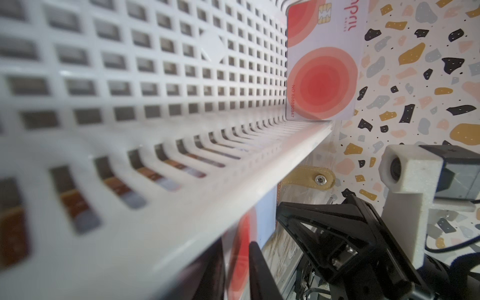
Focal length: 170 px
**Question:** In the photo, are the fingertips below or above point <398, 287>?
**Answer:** above

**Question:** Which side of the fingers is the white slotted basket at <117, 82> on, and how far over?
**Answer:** left by 3.7 centimetres

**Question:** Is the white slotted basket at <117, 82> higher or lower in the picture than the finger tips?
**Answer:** higher

